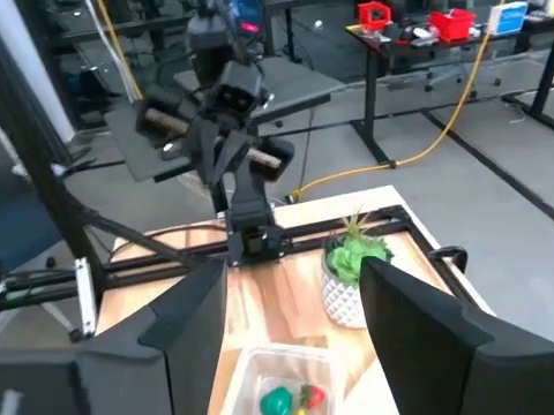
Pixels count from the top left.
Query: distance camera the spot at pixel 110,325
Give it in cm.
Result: Approximately 76.5 cm
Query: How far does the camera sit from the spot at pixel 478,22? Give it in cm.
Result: Approximately 246.8 cm
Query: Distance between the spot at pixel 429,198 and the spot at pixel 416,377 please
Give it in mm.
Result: Approximately 2591 mm
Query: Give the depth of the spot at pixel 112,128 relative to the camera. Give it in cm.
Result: Approximately 142.7 cm
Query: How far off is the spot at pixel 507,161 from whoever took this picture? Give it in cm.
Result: Approximately 274.5 cm
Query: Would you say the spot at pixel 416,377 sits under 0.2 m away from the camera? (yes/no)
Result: Yes
